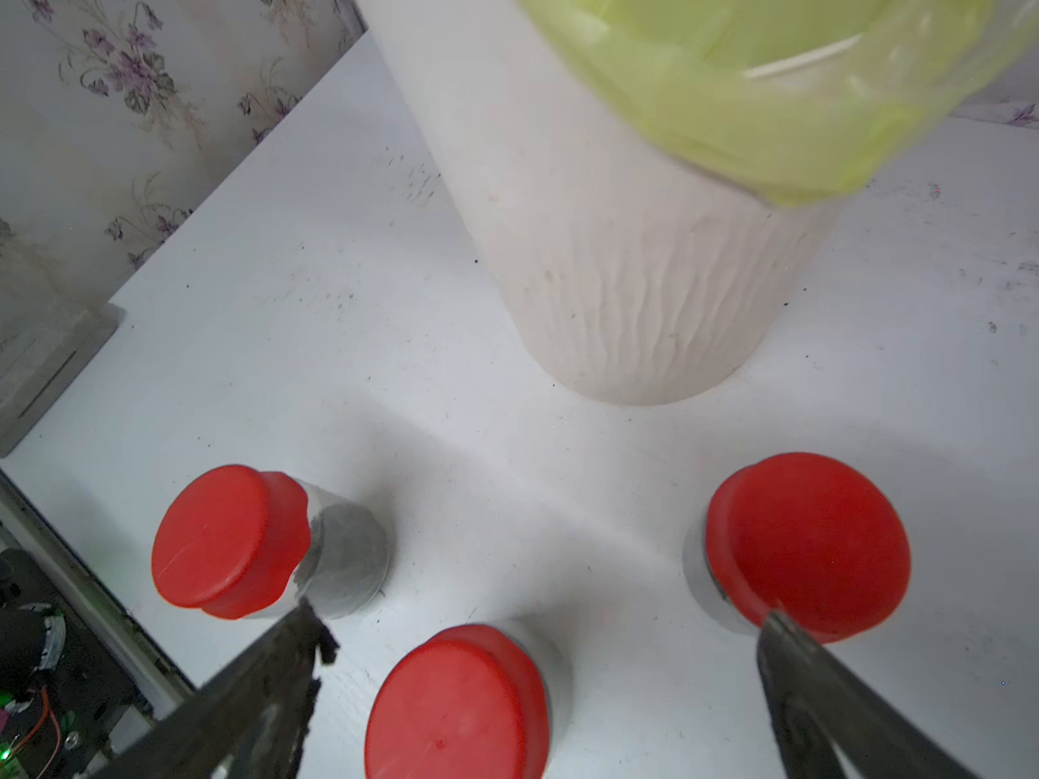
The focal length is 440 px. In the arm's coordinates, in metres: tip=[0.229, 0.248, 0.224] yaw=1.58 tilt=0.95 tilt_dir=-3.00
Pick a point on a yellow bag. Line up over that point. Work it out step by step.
Yellow bag: pixel (785, 93)
Spot straight below the gripper: (594, 632)
Error right in the image ≈ 0.065 m
Error up in the image ≈ 0.105 m
Image right, in the arm's axes = (cos(yaw), sin(yaw)) = (cos(1.58), sin(1.58)) = (-0.009, 1.000)
Image up, in the arm's axes = (-sin(yaw), cos(yaw)) = (-1.000, -0.009)
Move = error right × image right + error up × image up = 0.065 × (-0.009, 1.000) + 0.105 × (-1.000, -0.009) = (-0.106, 0.064) m
Goal = tip + move = (0.229, 0.248) + (-0.106, 0.064) = (0.123, 0.312) m
Distance to move = √((-0.106)² + 0.064²) = 0.124 m
Lined up already (within 0.02 m)? 0.124 ≥ 0.02, so no
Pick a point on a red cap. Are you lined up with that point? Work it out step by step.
Red cap: pixel (236, 531)
Spot straight below the gripper: (594, 632)
Error right in the image ≈ -0.164 m
Error up in the image ≈ 0.040 m
Image right, in the arm's axes = (cos(yaw), sin(yaw)) = (cos(1.58), sin(1.58)) = (-0.009, 1.000)
Image up, in the arm's axes = (-sin(yaw), cos(yaw)) = (-1.000, -0.009)
Move = error right × image right + error up × image up = -0.164 × (-0.009, 1.000) + 0.040 × (-1.000, -0.009) = (-0.039, -0.164) m
Goal = tip + move = (0.229, 0.248) + (-0.039, -0.164) = (0.190, 0.084) m
Distance to move = √((-0.039)² + (-0.164)²) = 0.169 m
Lined up (within 0.02 m)? 0.169 ≥ 0.02, so no
